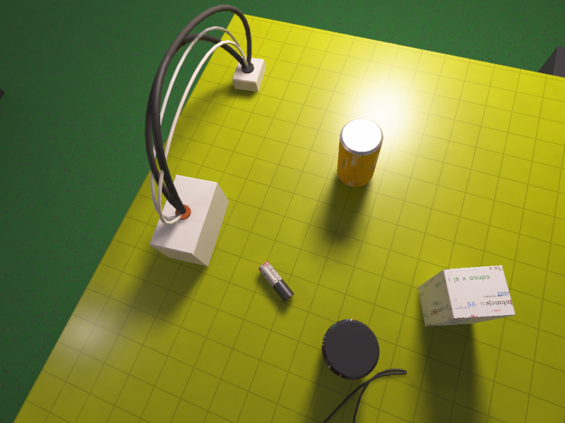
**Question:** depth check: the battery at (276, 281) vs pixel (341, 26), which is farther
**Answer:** pixel (341, 26)

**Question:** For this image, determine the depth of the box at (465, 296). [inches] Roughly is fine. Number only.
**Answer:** 18

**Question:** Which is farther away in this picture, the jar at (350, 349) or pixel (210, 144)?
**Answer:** pixel (210, 144)

